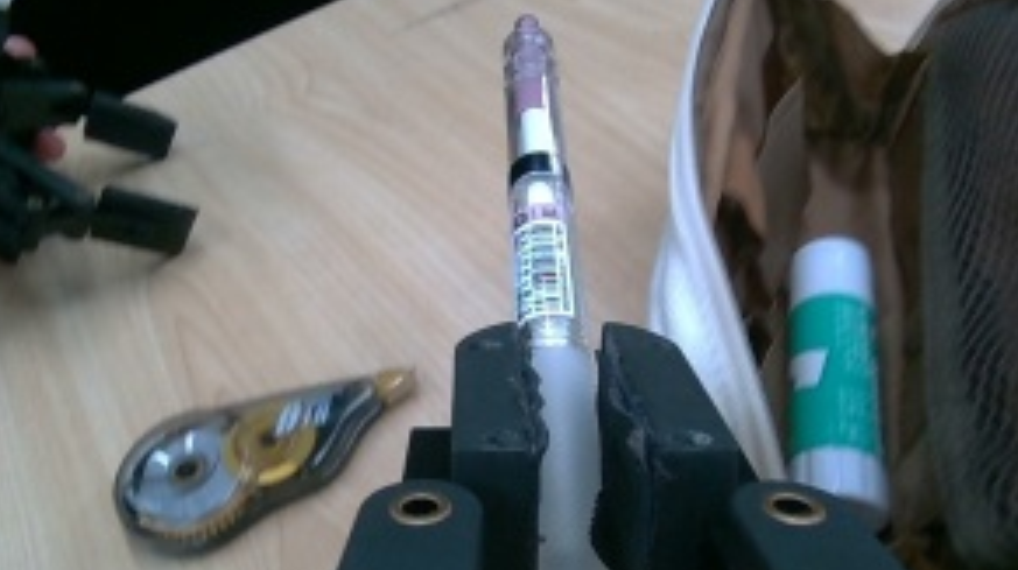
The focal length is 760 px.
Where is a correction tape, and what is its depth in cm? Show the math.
Position in the image: (239, 456)
Opposite edges: (120, 519), (414, 372)
Apparent size = √((414 - 120)² + (519 - 372)²) = 329 px
Actual size ≈ 10.3 cm
Depth = focal length × actual size / apparent size = 760 × 10.3 / 329 = 23.8 cm
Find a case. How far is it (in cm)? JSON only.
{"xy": [984, 274], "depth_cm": 19.0}
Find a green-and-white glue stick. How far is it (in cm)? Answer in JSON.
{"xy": [830, 372], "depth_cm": 21.1}
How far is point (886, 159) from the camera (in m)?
0.284
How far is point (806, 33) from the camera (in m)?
0.270
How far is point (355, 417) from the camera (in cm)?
25.1
